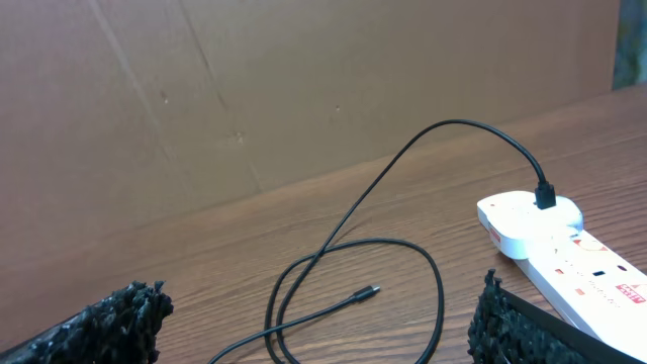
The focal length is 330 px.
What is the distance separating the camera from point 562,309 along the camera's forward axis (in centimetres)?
25.1

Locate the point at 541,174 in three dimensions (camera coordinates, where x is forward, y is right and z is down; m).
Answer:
(0.274, 0.186, -0.005)

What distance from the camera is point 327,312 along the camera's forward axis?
33.3 centimetres

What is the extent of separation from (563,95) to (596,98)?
48 millimetres

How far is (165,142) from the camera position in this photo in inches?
24.72

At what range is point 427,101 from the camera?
1.947 feet

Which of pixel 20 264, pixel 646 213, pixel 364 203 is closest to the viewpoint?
pixel 646 213

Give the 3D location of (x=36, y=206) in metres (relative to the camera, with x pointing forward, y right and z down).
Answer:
(0.686, -0.599, 0.056)

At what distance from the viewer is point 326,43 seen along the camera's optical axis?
21.79 inches

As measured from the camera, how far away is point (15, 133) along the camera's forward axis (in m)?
0.62

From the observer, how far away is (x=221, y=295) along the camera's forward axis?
0.41 meters

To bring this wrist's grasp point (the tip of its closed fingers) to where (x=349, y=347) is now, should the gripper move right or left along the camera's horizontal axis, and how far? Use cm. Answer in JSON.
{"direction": "right", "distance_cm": 2.6}

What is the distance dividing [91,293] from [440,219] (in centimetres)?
54.1

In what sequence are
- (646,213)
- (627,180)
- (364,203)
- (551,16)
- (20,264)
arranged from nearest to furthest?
1. (646,213)
2. (627,180)
3. (364,203)
4. (551,16)
5. (20,264)

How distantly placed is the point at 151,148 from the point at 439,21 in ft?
1.86

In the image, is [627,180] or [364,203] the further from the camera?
[364,203]

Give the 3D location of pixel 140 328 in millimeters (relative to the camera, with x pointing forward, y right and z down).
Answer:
(84, -46, 38)

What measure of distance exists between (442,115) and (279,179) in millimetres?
333

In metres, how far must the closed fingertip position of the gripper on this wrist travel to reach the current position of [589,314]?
0.24

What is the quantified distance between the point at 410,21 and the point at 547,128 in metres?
0.28

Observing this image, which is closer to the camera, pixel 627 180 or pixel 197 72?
pixel 627 180

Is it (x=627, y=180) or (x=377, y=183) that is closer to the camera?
(x=627, y=180)

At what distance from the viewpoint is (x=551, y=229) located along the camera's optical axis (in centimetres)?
27.2

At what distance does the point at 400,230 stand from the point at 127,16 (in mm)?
551

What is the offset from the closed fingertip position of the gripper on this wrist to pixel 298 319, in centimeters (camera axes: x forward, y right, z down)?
(23.5, -2.2, 10.5)

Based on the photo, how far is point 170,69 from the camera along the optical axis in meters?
0.57

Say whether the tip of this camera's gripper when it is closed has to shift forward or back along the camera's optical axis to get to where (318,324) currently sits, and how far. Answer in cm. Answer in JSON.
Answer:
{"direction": "forward", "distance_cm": 23.0}
